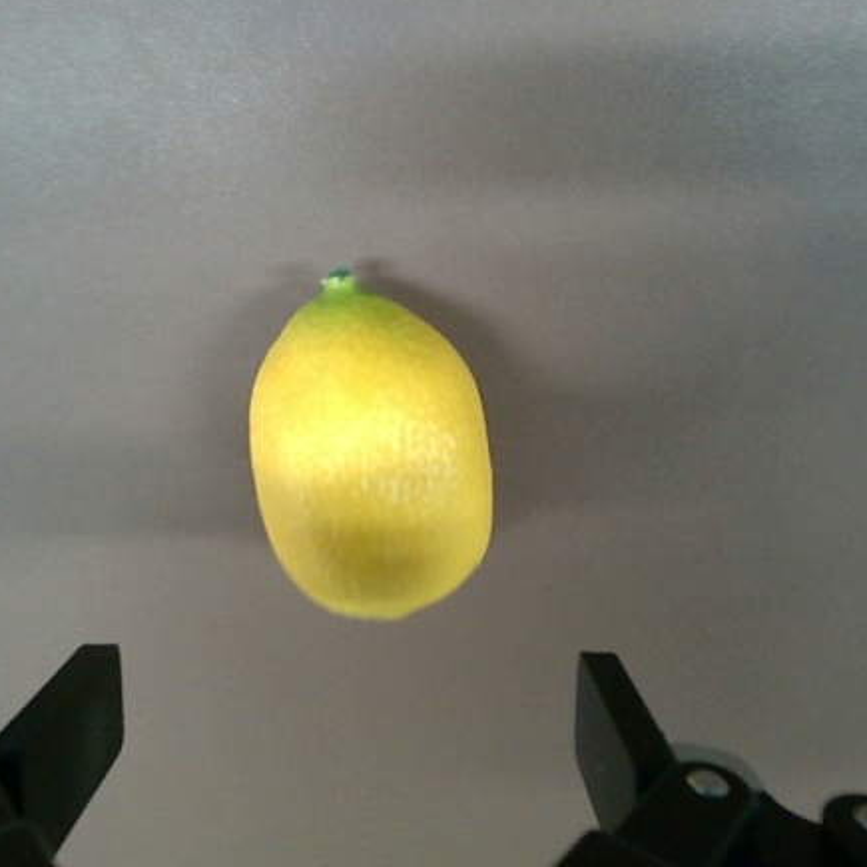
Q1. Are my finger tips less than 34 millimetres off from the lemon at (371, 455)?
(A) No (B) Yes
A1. (A) No

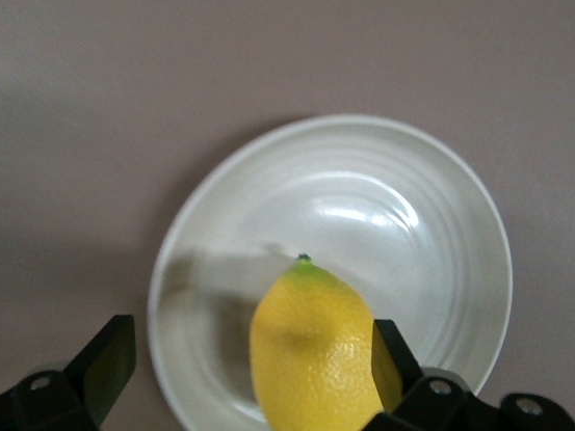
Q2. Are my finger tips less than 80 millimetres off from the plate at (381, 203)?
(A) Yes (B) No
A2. (B) No

